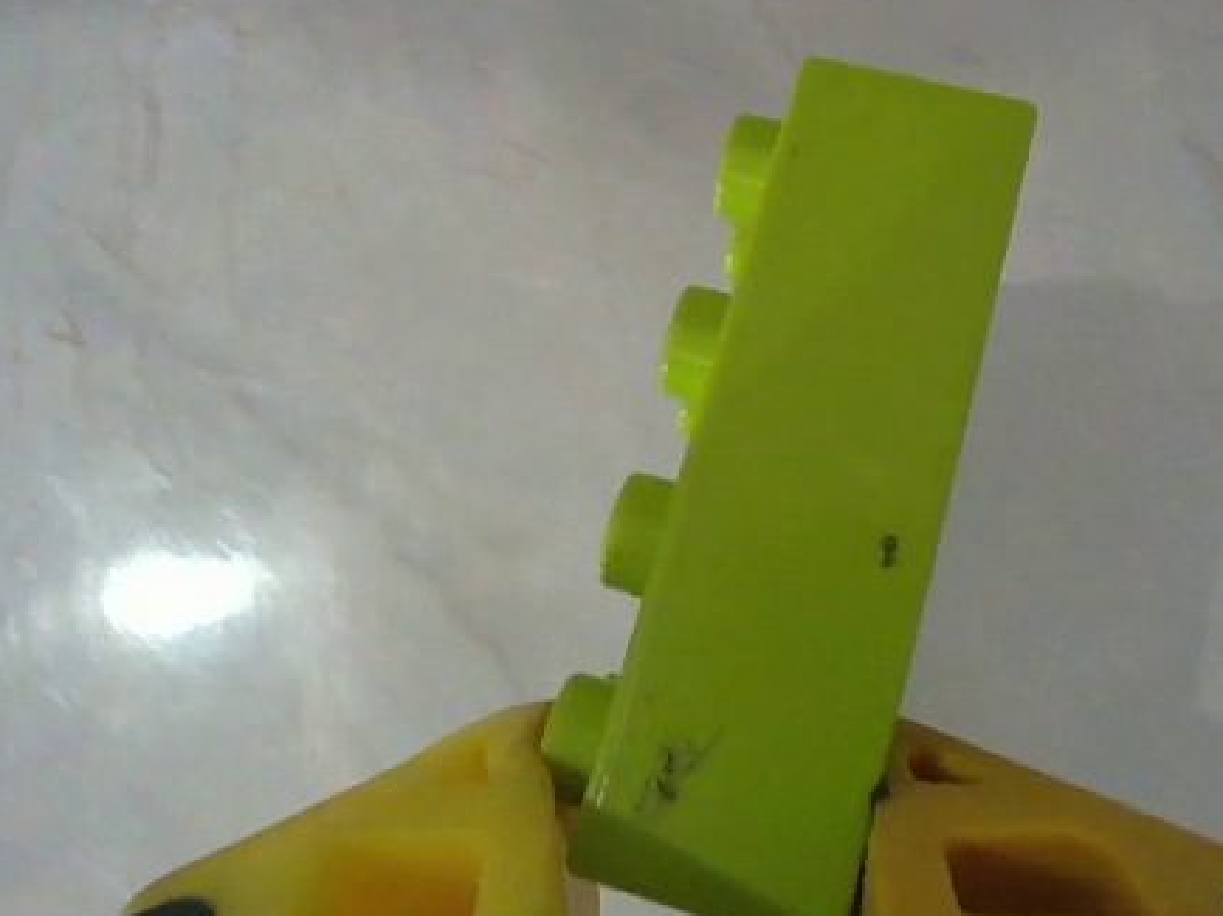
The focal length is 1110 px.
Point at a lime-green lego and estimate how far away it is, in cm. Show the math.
Pixel: (722, 765)
Edge pixels: (676, 907), (880, 74)
Apparent size = √((880 - 676)² + (907 - 74)²) = 858 px
Actual size ≈ 6.2 cm
Depth = focal length · actual size / apparent size = 1110 · 6.2 / 858 = 8.0 cm
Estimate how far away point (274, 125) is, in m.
0.16
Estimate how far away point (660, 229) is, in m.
0.15
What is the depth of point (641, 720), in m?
0.08
